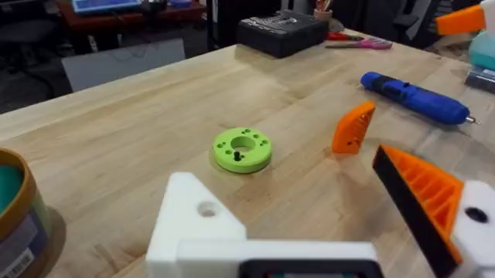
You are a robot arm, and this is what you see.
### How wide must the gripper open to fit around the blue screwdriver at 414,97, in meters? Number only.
0.046

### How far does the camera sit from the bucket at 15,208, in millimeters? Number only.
232

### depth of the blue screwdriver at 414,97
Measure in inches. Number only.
21.4

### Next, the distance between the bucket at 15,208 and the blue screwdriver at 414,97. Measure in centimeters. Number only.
61.8

